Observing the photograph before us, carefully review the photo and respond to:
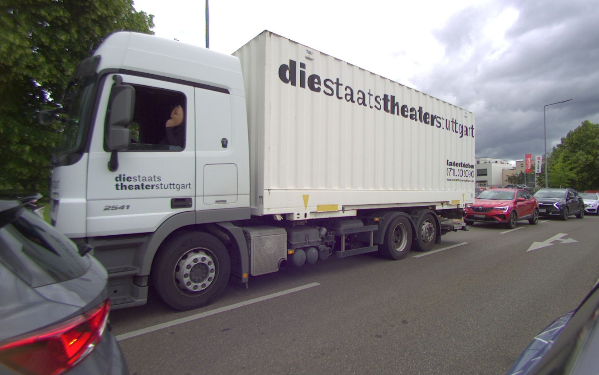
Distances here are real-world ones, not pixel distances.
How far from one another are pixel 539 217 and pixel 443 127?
12.6 m

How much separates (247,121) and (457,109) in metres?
6.52

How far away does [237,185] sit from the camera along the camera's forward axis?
13.8 ft

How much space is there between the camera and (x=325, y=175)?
5.22 m

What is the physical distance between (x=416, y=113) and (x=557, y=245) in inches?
209

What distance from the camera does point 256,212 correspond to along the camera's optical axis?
459 cm

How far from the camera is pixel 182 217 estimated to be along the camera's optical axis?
12.1 feet

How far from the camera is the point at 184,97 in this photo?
382cm

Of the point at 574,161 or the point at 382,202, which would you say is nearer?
the point at 382,202

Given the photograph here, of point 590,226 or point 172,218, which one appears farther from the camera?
point 590,226

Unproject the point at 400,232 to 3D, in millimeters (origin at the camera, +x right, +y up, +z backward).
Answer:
(2369, -1050, -7003)

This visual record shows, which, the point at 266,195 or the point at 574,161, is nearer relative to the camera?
the point at 266,195

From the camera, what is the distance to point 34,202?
1.65m

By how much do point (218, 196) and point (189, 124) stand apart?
36.9 inches

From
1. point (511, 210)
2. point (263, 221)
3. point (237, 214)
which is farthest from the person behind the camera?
point (511, 210)

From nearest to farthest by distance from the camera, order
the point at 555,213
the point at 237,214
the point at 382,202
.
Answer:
the point at 237,214 < the point at 382,202 < the point at 555,213

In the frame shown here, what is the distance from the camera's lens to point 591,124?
43343mm

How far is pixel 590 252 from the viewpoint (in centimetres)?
743

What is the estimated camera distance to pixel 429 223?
7529 mm

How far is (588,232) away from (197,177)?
1347 cm

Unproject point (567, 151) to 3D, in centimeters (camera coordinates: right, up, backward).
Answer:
(3370, 383, -3839)

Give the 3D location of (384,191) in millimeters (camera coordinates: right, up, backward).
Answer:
(1793, -145, -6246)

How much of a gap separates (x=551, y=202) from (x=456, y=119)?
11931 millimetres
